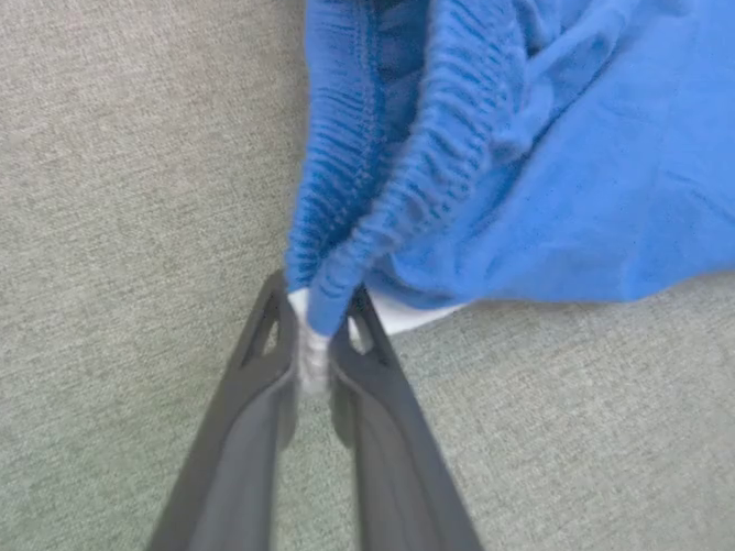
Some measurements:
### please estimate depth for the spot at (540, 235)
14.8 cm

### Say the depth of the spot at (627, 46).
18.0 cm

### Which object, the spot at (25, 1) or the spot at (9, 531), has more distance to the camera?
the spot at (25, 1)

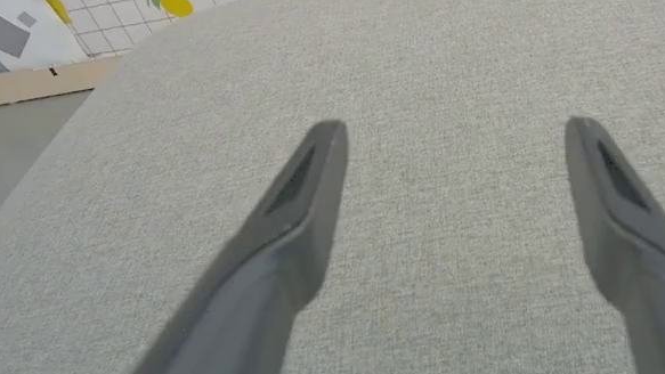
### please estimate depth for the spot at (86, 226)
34.7 cm

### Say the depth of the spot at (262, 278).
8.1 cm

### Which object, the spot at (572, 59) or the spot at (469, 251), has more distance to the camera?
the spot at (572, 59)

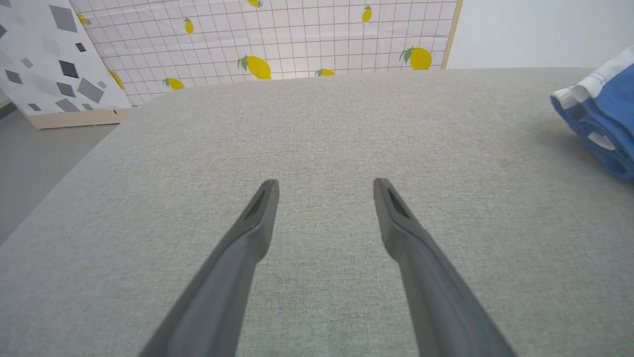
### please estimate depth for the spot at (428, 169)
22.4 cm

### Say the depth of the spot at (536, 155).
22.7 cm

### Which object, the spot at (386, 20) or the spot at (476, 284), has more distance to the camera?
the spot at (386, 20)

